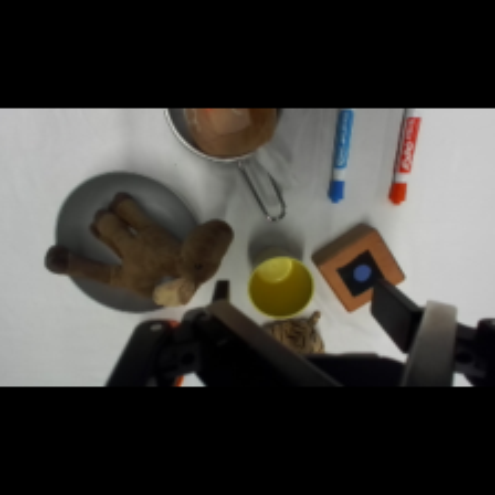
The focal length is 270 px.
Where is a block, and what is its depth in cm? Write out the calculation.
Position in the image: (352, 264)
Edges: (330, 284), (388, 248)
Size in pixels = √((388 - 330)² + (284 - 248)²) = 68 px
Physical size ≈ 8.9 cm
Distance from the camera = focal length × physical size / size in pixels = 270 × 8.9 / 68 = 35.3 cm
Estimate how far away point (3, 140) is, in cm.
34.9
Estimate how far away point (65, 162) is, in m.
0.357
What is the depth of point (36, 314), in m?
0.417
